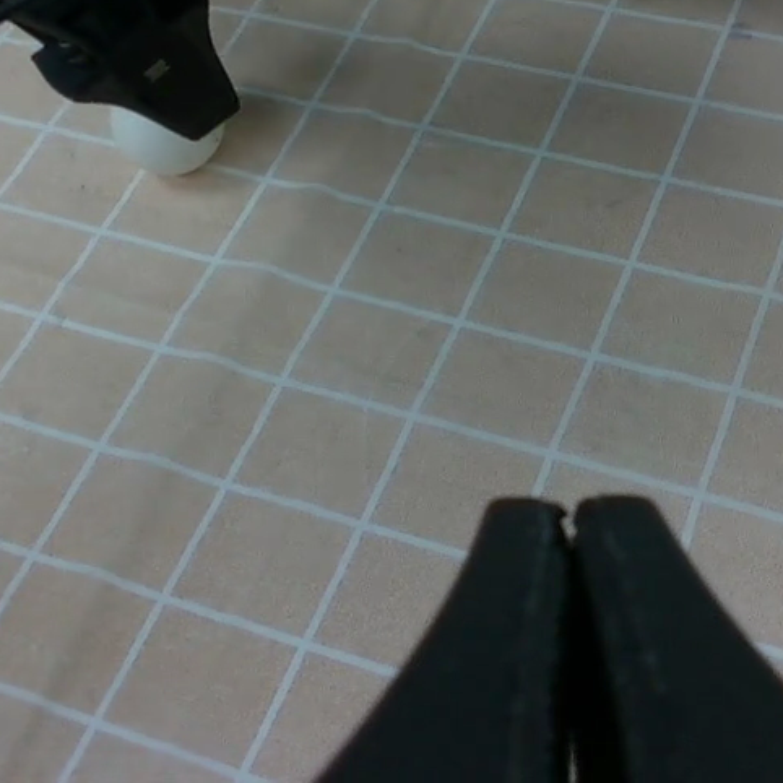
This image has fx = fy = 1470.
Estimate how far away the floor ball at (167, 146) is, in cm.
54.4
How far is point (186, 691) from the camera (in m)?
0.425
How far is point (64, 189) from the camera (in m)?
0.569
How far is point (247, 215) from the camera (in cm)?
54.2
